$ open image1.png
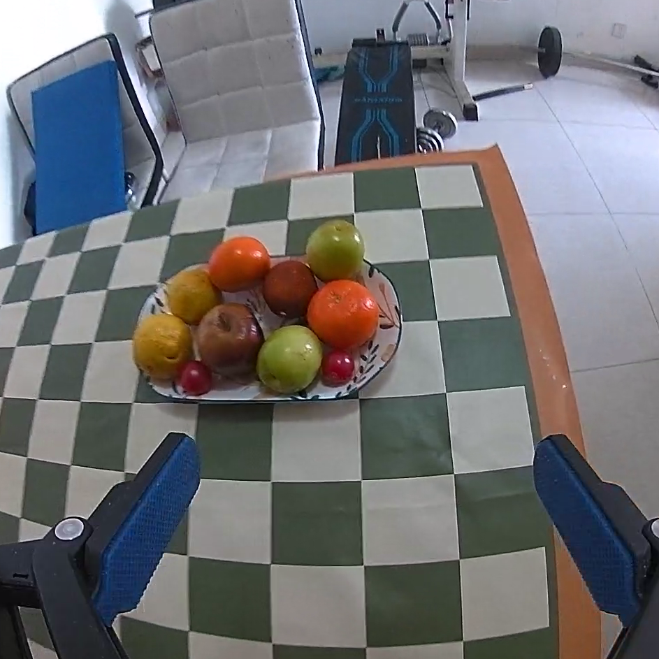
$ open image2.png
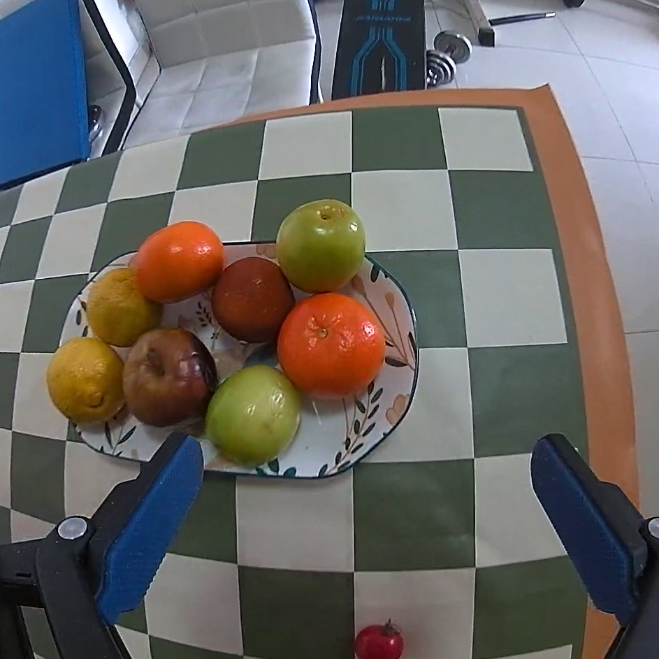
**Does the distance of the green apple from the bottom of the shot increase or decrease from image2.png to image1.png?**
decrease

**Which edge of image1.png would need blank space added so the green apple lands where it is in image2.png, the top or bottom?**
bottom

